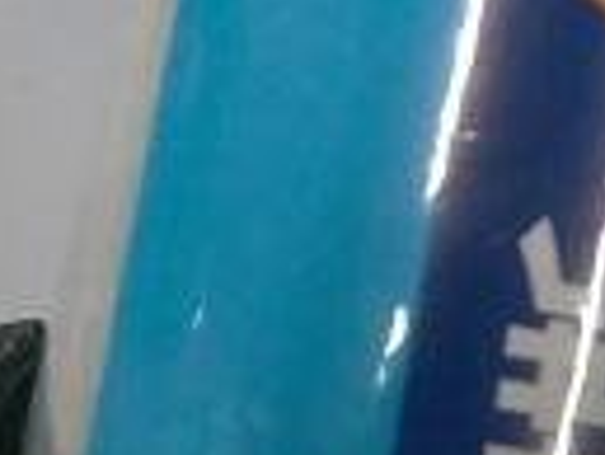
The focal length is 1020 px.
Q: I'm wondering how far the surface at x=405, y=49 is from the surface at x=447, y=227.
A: 0.9 cm.
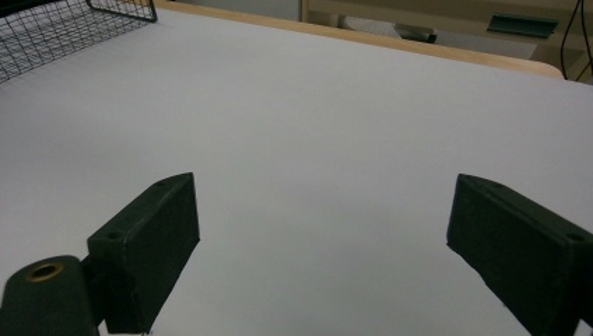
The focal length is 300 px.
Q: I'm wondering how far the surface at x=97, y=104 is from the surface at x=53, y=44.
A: 18.5 cm.
